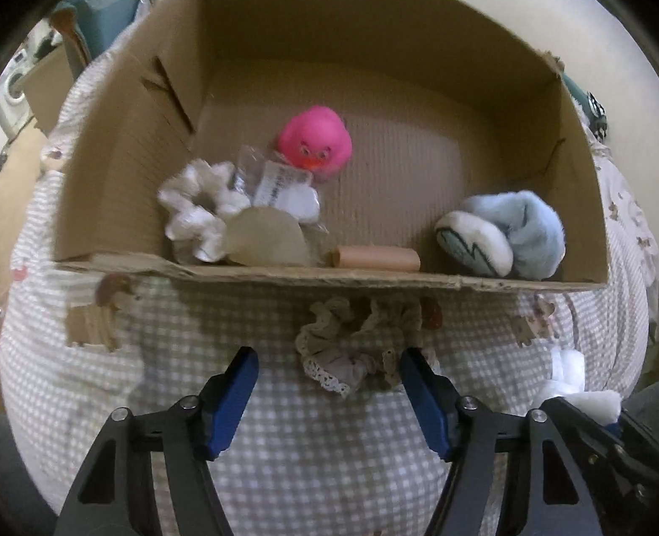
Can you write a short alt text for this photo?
A robot gripper reaches toward a lace-trimmed scrunchie lying in front of an open cardboard box of small items.
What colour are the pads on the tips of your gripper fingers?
Dark blue
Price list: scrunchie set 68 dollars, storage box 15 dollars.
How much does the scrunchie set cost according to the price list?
68 dollars
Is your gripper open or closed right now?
Your gripper is open, with its two fingers spread apart.
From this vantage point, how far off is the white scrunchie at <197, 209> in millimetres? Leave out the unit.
114
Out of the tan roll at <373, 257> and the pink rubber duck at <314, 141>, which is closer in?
pink rubber duck
